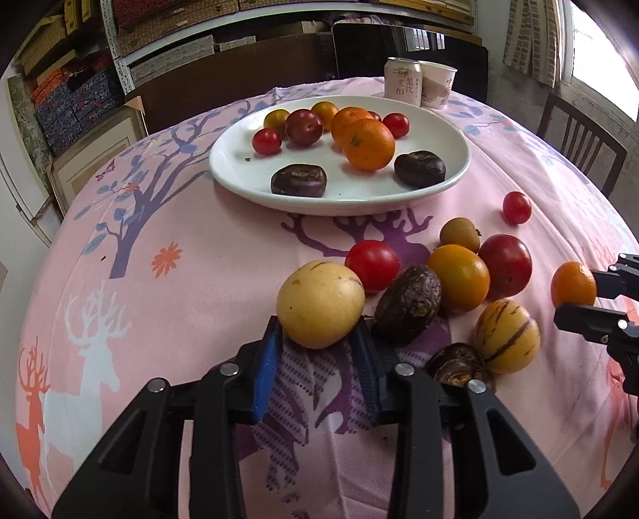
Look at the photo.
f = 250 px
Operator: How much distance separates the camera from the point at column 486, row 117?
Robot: 30 centimeters.
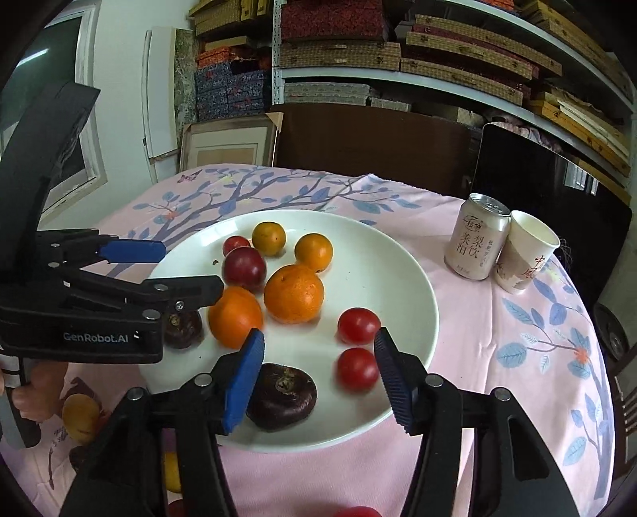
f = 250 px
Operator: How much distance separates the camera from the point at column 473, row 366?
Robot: 17 centimeters.
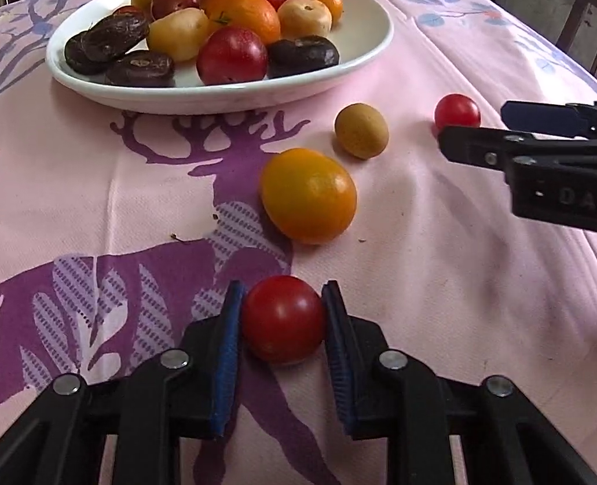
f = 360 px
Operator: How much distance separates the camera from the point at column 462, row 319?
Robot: 13 centimeters.
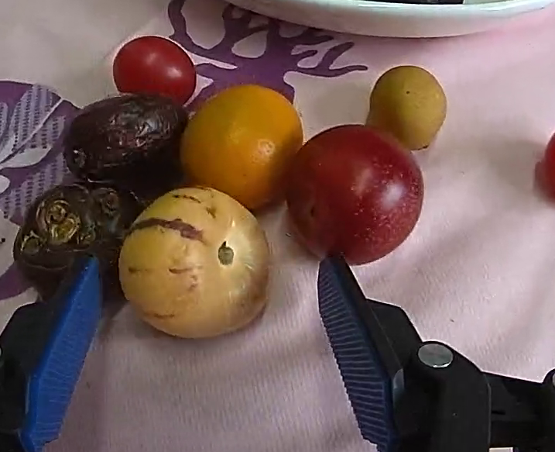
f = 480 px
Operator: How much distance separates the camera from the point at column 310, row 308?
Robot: 14 centimeters.
